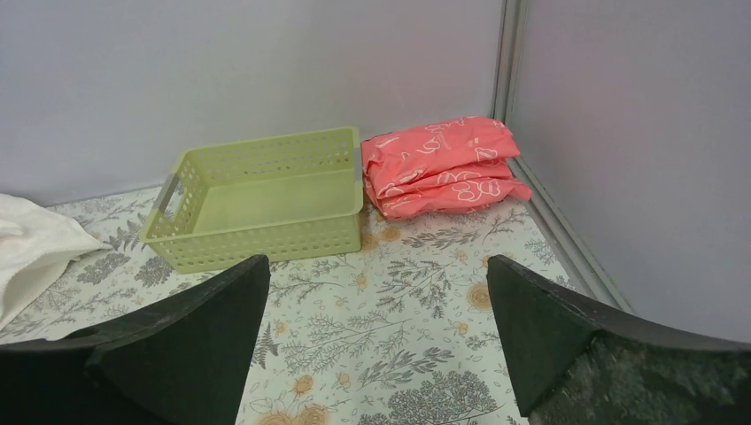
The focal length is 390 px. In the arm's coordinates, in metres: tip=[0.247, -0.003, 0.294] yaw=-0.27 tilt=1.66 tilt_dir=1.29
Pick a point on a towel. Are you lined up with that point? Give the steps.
Towel: pixel (437, 168)
Where the gripper would land if it went straight down: below the picture
Error right in the picture ≈ 0.055 m
Error up in the picture ≈ 0.336 m
Picture right, in the arm's axes = (cos(yaw), sin(yaw)) = (cos(-0.27), sin(-0.27)) = (0.964, -0.267)
Picture up, in the arm's axes = (-sin(yaw), cos(yaw)) = (0.267, 0.964)
Move = error right · picture right + error up · picture up = 0.055 · (0.964, -0.267) + 0.336 · (0.267, 0.964) = (0.143, 0.309) m
New position = tip + move = (0.247, -0.003) + (0.143, 0.309) = (0.390, 0.306) m
Length of the move = √(0.143² + 0.309²) = 0.340 m
Lined up (within 0.02 m)? 0.340 ≥ 0.02, so no
